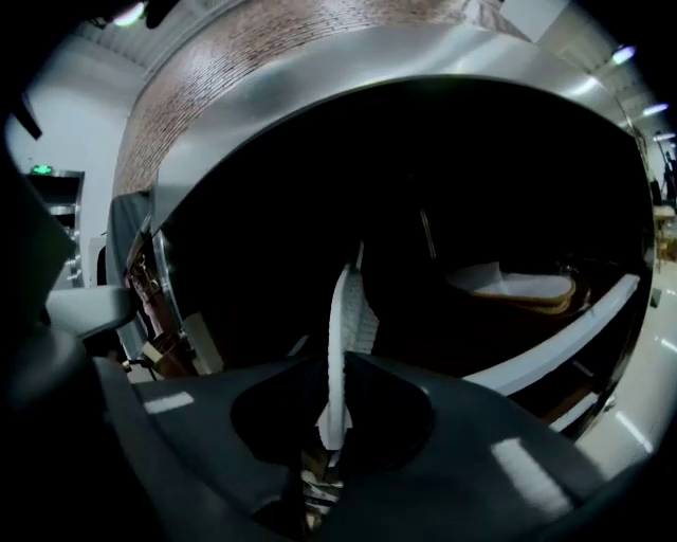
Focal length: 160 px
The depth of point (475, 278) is 24 cm.
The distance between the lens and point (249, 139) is 7 cm.
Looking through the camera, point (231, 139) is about 7 cm away.
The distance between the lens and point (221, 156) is 8 cm.
